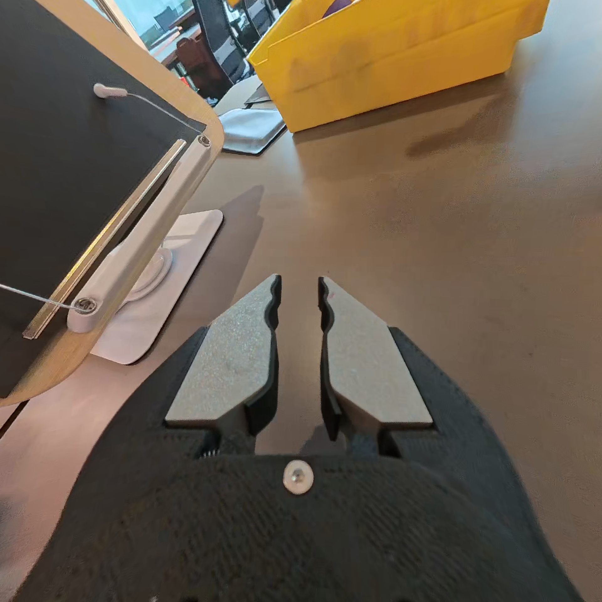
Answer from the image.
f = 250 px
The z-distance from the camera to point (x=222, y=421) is 64 millimeters.
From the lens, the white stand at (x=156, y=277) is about 320 millimeters away.
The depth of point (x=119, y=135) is 225 millimeters.
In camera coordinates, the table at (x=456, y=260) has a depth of 179 millimeters.
